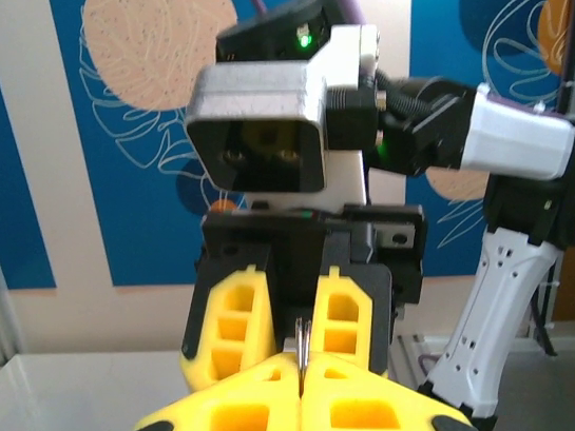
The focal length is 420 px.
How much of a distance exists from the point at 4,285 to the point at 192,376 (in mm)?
845

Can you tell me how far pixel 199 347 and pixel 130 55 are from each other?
62.5 cm

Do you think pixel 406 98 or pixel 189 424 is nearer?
pixel 189 424

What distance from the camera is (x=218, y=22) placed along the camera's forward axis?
0.623m

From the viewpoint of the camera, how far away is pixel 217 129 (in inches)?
4.89

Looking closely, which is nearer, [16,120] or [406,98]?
[406,98]

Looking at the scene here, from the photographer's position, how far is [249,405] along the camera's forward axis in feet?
0.234

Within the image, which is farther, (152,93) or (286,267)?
(152,93)

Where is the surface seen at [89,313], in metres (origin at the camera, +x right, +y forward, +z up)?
(-0.387, 0.811, -0.192)

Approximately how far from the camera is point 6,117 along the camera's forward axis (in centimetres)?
69.3

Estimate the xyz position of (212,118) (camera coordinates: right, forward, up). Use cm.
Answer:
(-2.2, 12.1, 2.8)

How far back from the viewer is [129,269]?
30.50 inches

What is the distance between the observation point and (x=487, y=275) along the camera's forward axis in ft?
1.380

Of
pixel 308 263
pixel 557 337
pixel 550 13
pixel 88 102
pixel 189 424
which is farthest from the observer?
pixel 557 337

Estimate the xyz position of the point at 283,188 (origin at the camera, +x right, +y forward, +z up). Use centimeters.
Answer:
(-0.1, 15.1, 1.0)

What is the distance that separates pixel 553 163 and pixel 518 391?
1.471 ft

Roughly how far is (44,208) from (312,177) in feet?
2.448

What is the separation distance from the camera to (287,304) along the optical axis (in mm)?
184

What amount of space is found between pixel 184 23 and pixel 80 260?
0.463 m

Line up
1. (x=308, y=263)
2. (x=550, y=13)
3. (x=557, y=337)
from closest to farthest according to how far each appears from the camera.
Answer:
(x=308, y=263) → (x=550, y=13) → (x=557, y=337)

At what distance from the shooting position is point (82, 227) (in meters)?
0.752

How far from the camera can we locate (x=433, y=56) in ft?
2.038

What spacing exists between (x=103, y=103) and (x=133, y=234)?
0.229 meters
